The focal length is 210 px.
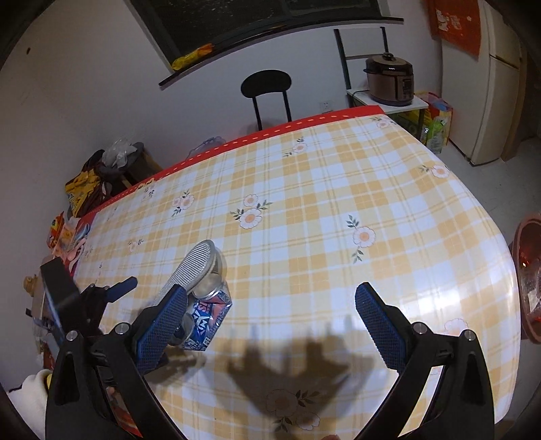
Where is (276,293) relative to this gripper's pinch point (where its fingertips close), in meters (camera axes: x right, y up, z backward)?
(0.008, -0.050, -0.126)

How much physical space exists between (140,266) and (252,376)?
31.9 centimetres

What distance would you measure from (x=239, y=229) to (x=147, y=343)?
271 millimetres

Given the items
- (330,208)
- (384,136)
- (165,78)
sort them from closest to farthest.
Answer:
1. (330,208)
2. (384,136)
3. (165,78)

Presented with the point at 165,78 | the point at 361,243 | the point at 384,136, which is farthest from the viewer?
the point at 165,78

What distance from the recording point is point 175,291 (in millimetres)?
96

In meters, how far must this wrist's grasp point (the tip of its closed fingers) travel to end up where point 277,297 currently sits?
0.13

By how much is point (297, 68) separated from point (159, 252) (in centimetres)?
119.5

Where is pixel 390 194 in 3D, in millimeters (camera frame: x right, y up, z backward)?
(178, 45, -268)

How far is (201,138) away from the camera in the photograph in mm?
1233

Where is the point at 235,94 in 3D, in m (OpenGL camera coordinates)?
(-0.199, 0.765, -1.043)

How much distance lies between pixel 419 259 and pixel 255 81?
91.2cm

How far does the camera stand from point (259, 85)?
77.2cm

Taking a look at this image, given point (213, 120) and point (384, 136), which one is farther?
point (213, 120)

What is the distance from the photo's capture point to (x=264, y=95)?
1076 mm

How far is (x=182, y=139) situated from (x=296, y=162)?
44.34 inches

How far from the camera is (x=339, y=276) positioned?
238 mm

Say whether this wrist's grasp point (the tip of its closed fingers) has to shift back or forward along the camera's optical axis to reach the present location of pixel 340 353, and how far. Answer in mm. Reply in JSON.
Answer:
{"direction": "forward", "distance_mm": 59}

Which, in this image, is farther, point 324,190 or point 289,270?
point 324,190

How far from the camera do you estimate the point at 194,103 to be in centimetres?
103.3

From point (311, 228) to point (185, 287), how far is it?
0.19m

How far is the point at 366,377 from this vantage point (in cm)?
16.2

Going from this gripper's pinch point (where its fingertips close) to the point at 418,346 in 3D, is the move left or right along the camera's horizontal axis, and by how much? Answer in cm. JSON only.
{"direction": "right", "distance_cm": 5.4}

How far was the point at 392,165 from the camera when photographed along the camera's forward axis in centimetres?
28.9

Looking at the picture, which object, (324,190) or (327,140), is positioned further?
(327,140)

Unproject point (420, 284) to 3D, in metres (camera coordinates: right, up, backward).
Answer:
(0.178, -0.070, -0.191)

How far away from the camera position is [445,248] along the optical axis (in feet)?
0.62
